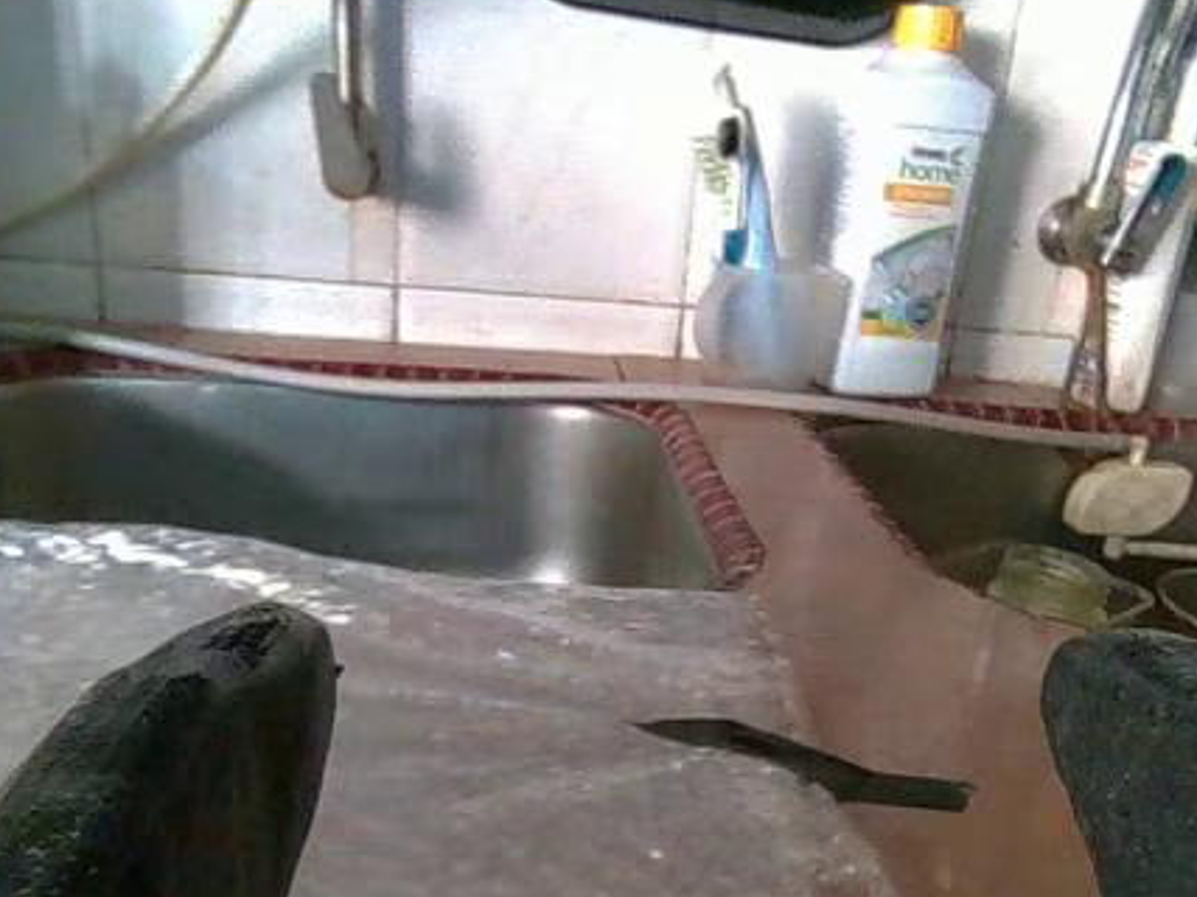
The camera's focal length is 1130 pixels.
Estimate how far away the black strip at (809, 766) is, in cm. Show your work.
Actual size ≈ 9.2 cm
Endpoints: (641, 723), (967, 808)
Size in pixels = sqrt((967 - 641)^2 + (808 - 723)^2) = 337 px
Depth = focal length * actual size / size in pixels = 1130 * 9.2 / 337 = 30.8 cm
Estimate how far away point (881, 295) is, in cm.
68.8
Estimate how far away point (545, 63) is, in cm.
69.4
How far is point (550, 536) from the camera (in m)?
0.71
